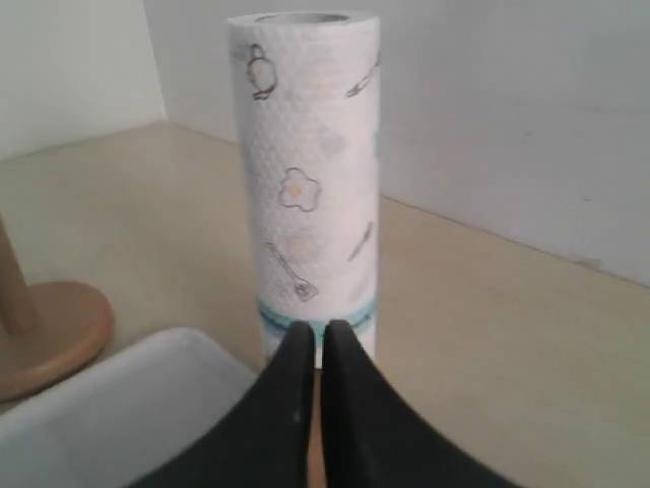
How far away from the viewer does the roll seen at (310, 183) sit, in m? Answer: 0.254
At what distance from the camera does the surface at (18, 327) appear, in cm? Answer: 38.5
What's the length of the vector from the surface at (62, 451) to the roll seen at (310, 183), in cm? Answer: 23.6
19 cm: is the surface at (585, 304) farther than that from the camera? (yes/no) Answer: Yes.
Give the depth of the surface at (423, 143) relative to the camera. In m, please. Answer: 0.588
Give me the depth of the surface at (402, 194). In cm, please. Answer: 64.5
